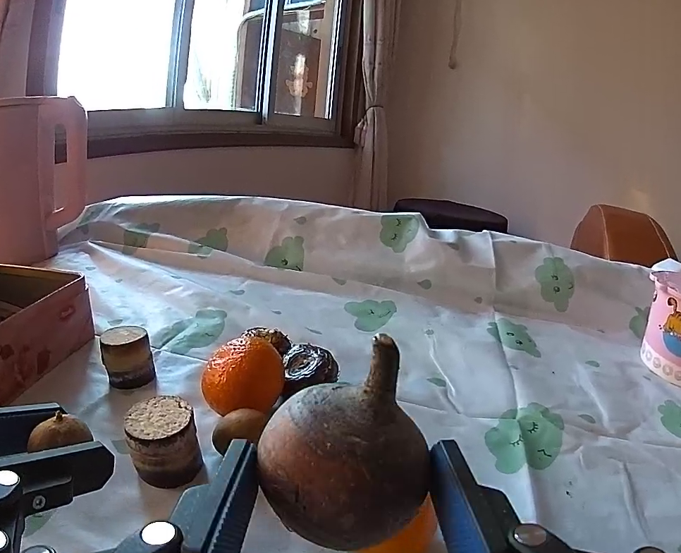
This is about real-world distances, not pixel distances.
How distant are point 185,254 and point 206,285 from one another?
3.00 inches

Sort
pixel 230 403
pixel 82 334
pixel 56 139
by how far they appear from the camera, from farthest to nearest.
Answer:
pixel 56 139 > pixel 82 334 > pixel 230 403

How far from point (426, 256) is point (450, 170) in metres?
2.221

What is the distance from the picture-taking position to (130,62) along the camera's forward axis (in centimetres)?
128.1

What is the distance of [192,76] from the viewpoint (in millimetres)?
1539

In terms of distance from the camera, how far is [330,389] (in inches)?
4.45

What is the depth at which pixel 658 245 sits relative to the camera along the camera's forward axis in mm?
1105

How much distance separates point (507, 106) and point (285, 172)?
1.329m

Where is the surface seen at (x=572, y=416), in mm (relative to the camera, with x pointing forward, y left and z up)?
(236, -148, -84)

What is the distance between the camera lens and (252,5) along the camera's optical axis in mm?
1681

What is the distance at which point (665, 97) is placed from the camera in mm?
1737

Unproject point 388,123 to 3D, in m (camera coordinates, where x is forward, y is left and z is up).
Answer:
(2.594, -0.298, 0.965)

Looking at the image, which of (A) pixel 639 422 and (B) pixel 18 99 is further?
(B) pixel 18 99

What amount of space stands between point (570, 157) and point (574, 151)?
47mm

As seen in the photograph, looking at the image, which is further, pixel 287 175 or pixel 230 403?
pixel 287 175

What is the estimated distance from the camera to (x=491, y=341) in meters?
0.333

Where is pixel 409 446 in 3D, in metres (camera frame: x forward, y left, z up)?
(0.100, -0.017, -0.042)

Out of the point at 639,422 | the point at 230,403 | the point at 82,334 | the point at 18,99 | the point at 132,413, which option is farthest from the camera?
the point at 18,99

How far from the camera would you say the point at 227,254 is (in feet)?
1.475

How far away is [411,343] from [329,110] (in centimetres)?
220.3

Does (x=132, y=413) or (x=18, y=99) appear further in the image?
(x=18, y=99)

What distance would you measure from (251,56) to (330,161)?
2.419 ft

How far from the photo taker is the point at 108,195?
126.6 cm
